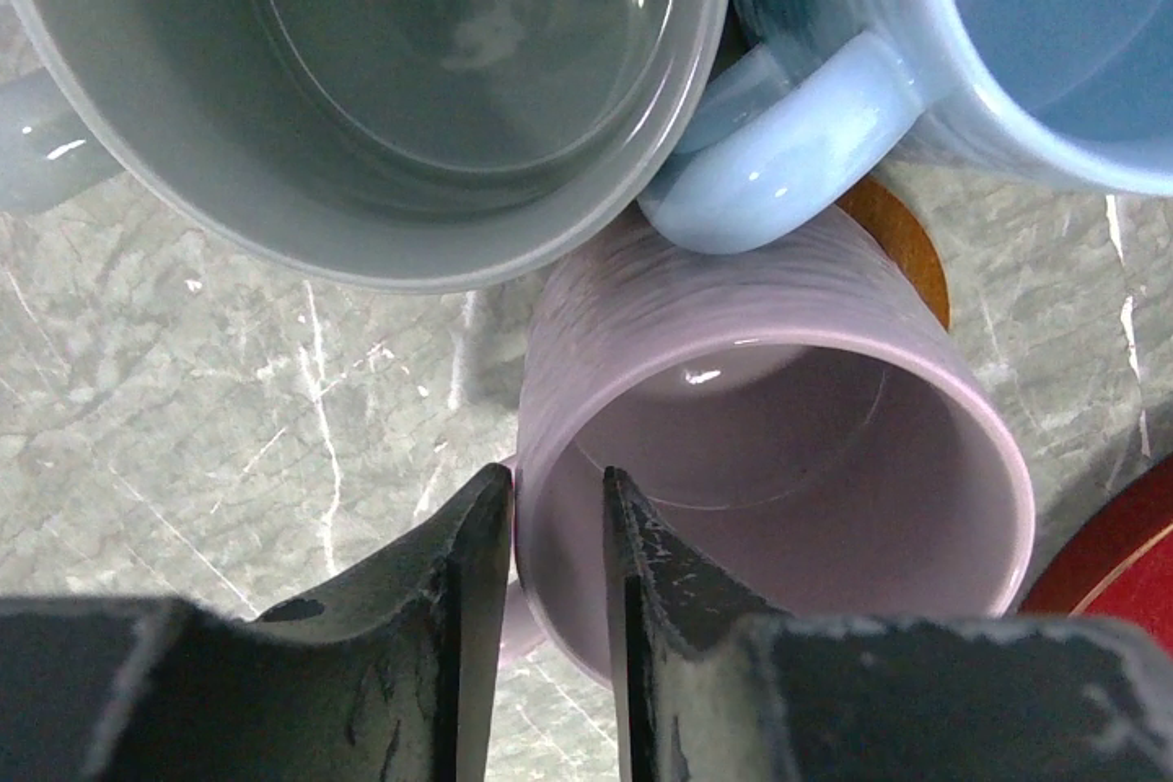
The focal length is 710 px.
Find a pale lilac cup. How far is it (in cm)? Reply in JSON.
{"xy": [751, 375], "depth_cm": 20.5}
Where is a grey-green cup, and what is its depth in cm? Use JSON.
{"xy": [406, 142], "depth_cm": 17.5}
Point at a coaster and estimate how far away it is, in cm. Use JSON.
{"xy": [872, 204], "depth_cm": 17.8}
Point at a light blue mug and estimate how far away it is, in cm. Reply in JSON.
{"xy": [1067, 93], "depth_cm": 15.4}
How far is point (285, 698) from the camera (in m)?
0.045
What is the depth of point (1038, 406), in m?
0.214
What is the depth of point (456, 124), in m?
0.176
